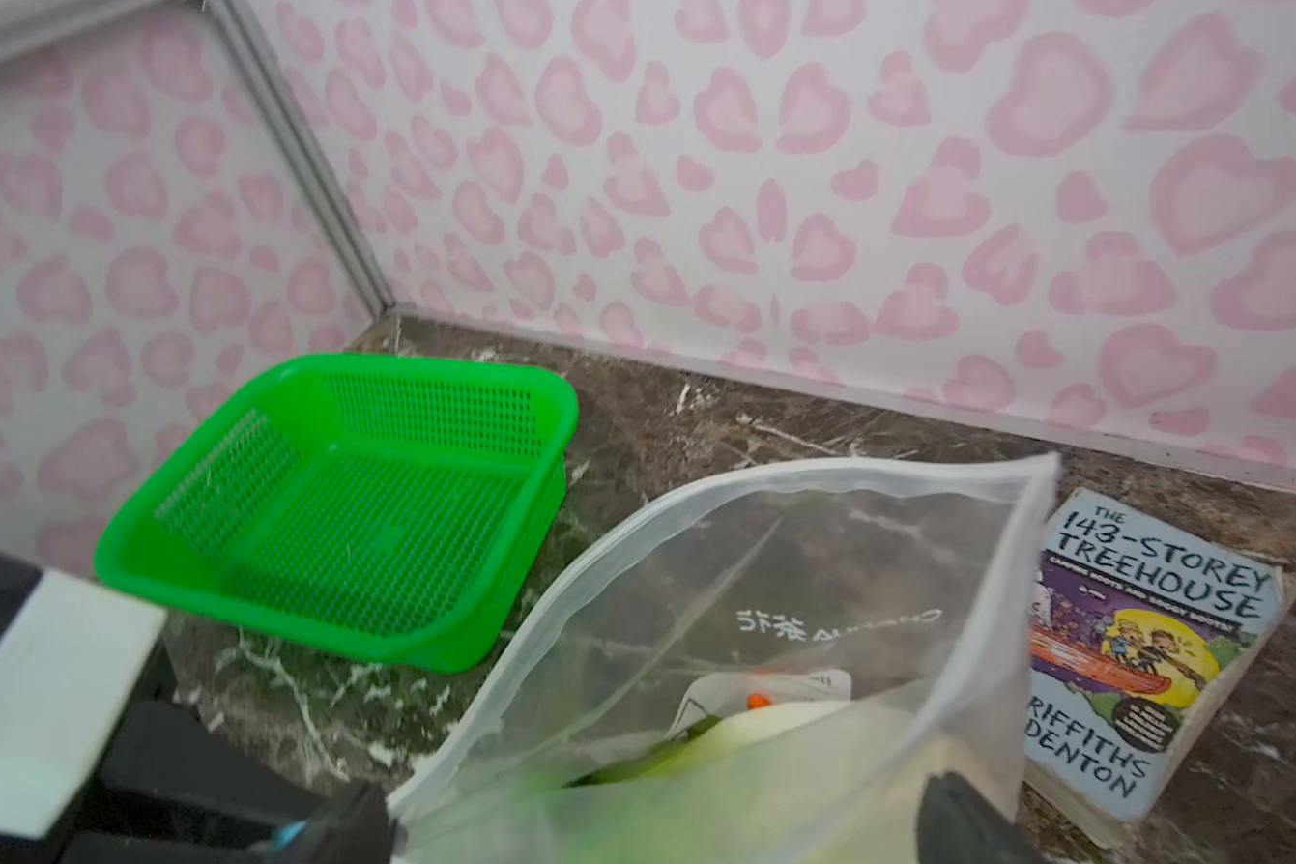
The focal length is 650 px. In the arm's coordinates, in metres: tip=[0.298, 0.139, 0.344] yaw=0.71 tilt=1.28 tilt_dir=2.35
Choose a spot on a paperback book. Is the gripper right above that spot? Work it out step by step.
Paperback book: at (1152, 653)
Spot straight below the gripper: below the image
Error right in the image ≈ 0.249 m
Error up in the image ≈ 0.164 m
Image right, in the arm's axes = (cos(yaw), sin(yaw)) = (cos(0.71), sin(0.71)) = (0.758, 0.652)
Image up, in the arm's axes = (-sin(yaw), cos(yaw)) = (-0.652, 0.758)
Move = error right × image right + error up × image up = 0.249 × (0.758, 0.652) + 0.164 × (-0.652, 0.758) = (0.082, 0.287) m
Goal = tip + move = (0.298, 0.139) + (0.082, 0.287) = (0.380, 0.426) m
Distance to move = √(0.082² + 0.287²) = 0.298 m
Lined up (within 0.02 m)? 0.298 ≥ 0.02, so no
